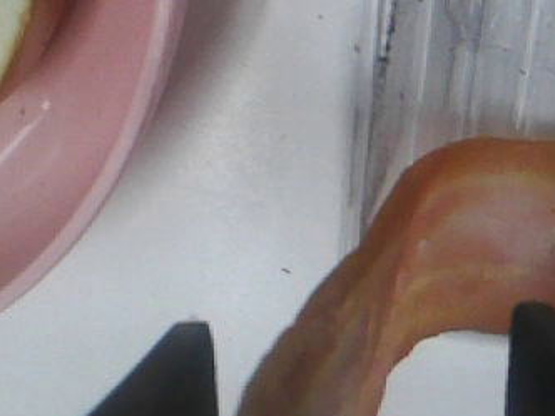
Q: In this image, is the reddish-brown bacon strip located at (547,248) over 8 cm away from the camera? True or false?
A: true
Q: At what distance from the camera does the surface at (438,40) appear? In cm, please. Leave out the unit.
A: 15.6
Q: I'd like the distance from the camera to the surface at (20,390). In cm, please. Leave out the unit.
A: 21.6
